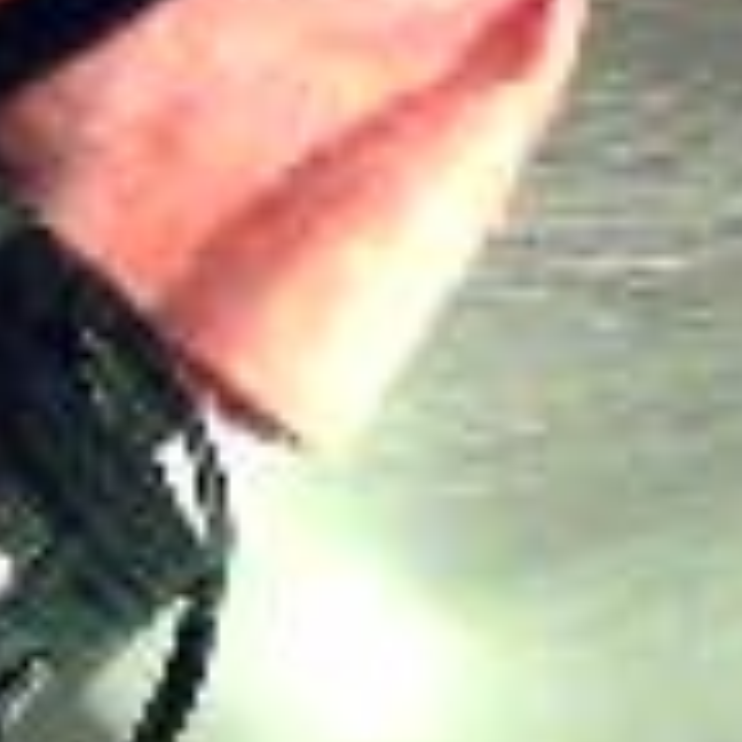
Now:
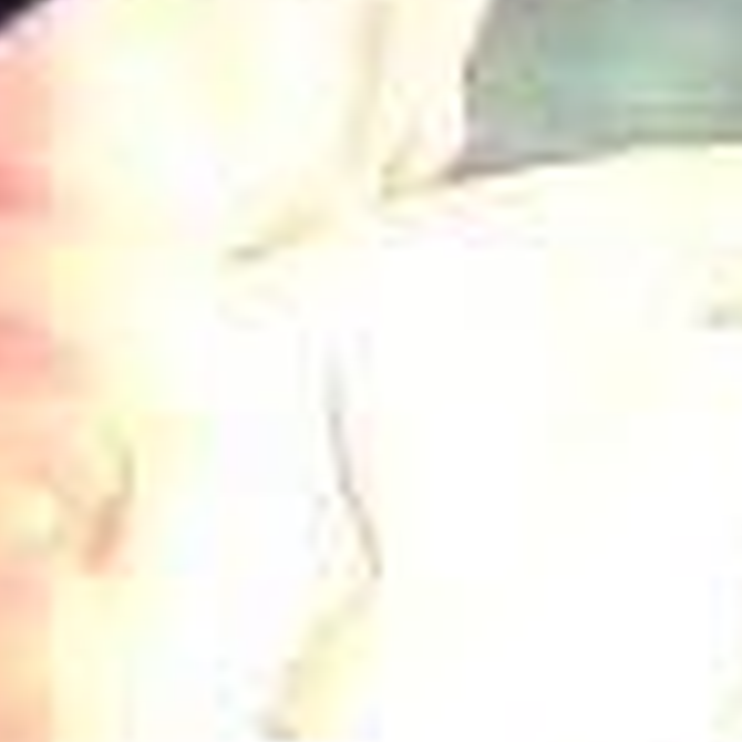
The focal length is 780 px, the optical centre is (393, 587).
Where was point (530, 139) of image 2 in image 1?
out of view
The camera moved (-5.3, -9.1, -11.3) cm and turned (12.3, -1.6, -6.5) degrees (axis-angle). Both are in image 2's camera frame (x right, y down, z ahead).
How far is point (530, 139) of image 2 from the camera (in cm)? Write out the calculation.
Match in image 1: out of view, so can't triangulate
Estimated depth: about 18.3 cm
